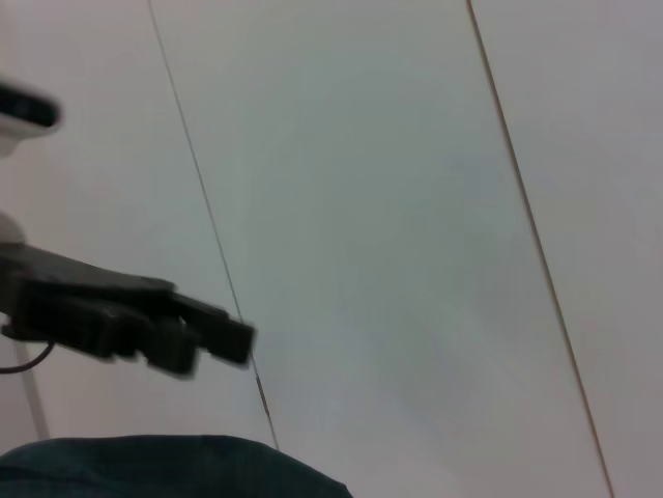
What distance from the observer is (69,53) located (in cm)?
83.4

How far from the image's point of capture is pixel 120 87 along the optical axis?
2.485 feet

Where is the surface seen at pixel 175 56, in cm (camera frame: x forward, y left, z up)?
(65.8, 17.0, 20.2)

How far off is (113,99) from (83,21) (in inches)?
4.40

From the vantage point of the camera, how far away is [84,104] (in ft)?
2.724

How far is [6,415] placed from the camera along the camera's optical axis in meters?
1.266

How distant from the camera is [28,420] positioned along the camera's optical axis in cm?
128.4

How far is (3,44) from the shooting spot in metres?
0.985

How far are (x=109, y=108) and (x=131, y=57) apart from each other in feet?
0.290

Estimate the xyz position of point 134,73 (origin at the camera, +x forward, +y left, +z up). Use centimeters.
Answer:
(73.0, 23.6, 20.5)

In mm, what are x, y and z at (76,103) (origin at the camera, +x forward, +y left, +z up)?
(846, 350, 197)

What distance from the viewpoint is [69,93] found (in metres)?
0.853

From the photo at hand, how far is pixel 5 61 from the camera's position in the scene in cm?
99.5

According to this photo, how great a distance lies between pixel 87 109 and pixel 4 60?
281mm

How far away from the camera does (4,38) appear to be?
982mm
